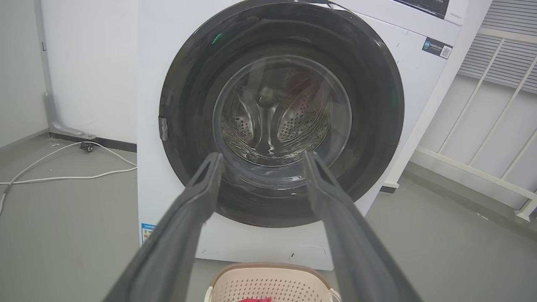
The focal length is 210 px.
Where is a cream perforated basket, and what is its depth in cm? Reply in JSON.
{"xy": [235, 276], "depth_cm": 50.6}
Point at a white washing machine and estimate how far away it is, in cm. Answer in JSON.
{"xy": [419, 76], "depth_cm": 42.1}
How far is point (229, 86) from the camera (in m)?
0.42
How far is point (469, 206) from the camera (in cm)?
140.1
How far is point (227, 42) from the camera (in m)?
0.35
